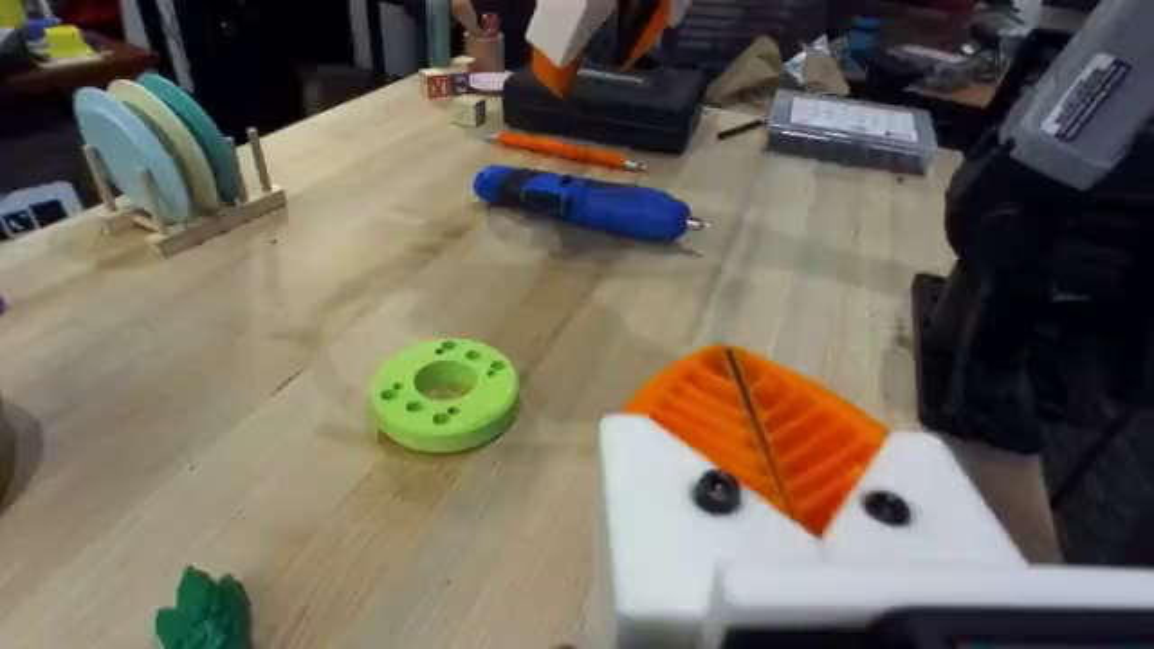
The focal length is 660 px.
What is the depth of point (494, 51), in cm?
99.0
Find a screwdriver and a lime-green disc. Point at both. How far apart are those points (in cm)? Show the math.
Screwdriver: pixel (626, 210), depth: about 58.0 cm
Lime-green disc: pixel (442, 390), depth: about 41.5 cm
Offset in the image plane: about 19.4 cm
Depth offset = 58.0 - 41.5 = 16.5 cm
Total distance = sqrt(offset in the image plane^2 + depth offset^2) = sqrt(19.4^2 + 16.5^2) = 25.5 cm
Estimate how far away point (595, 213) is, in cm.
59.1
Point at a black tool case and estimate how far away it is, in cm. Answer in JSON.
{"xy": [635, 109], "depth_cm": 76.6}
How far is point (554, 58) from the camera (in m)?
0.447
